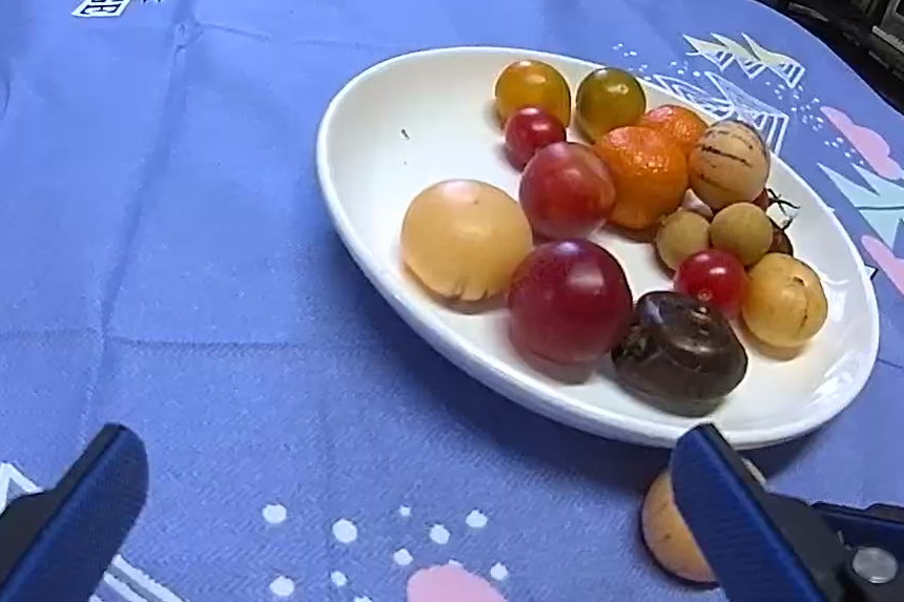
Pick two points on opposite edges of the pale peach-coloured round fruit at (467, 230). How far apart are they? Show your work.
Real size ≈ 4.2 cm
Edge pixels: (431, 290), (494, 188)
Apparent size = sqrt((494 - 431)^2 + (290 - 188)^2) = 120 px
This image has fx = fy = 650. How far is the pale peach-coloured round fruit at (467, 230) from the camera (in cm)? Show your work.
Depth = focal length * real size / apparent size = 650 * 4.2 / 120 = 22.8 cm
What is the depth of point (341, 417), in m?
0.192
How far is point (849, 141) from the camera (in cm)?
42.8
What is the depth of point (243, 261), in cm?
23.5
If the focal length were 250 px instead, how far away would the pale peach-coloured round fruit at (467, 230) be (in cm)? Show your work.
Depth = focal length * real size / apparent size = 250 * 4.2 / 120 = 8.8 cm
